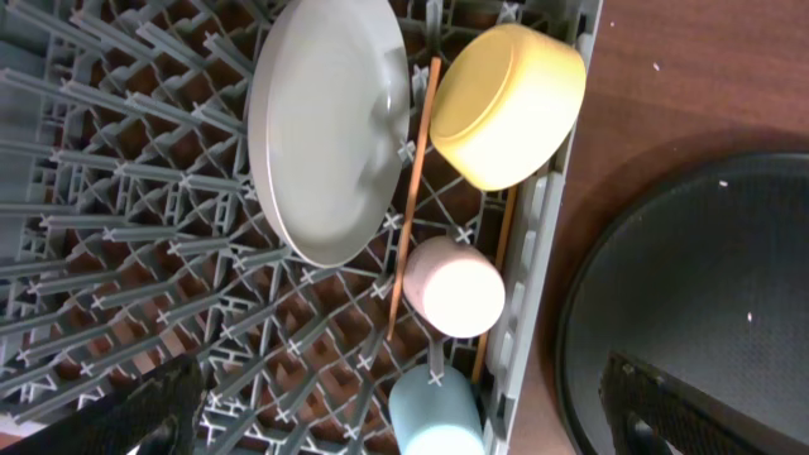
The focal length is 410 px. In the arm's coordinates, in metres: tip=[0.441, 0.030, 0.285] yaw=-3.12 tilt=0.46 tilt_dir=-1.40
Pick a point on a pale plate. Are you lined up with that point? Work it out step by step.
Pale plate: pixel (330, 95)
Where the gripper would land: (423, 276)
Error right in the picture: about -0.065 m
Error up in the picture: about 0.124 m
Picture right, in the arm's axes = (cos(yaw), sin(yaw)) = (cos(-3.12), sin(-3.12)) = (-1.000, -0.022)
Picture up, in the arm's axes = (-sin(yaw), cos(yaw)) = (0.022, -1.000)
Move = error right * picture right + error up * picture up = -0.065 * (-1.000, -0.022) + 0.124 * (0.022, -1.000) = (0.068, -0.123) m
New position = tip + move = (0.441, 0.030) + (0.068, -0.123) = (0.509, -0.093) m
Length of the move = sqrt(0.068^2 + (-0.123)^2) = 0.141 m
Lined up (within 0.02 m)? 0.141 >= 0.02, so no
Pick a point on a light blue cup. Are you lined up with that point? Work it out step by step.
Light blue cup: pixel (434, 411)
Where the gripper would land: (423, 276)
Error right in the picture: about 0.009 m
Error up in the picture: about -0.100 m
Picture right, in the arm's axes = (cos(yaw), sin(yaw)) = (cos(-3.12), sin(-3.12)) = (-1.000, -0.022)
Picture up, in the arm's axes = (-sin(yaw), cos(yaw)) = (0.022, -1.000)
Move = error right * picture right + error up * picture up = 0.009 * (-1.000, -0.022) + (-0.100) * (0.022, -1.000) = (-0.011, 0.100) m
New position = tip + move = (0.441, 0.030) + (-0.011, 0.100) = (0.430, 0.130) m
Length of the move = sqrt((-0.011)^2 + 0.100^2) = 0.101 m
Lined up (within 0.02 m)? 0.101 >= 0.02, so no
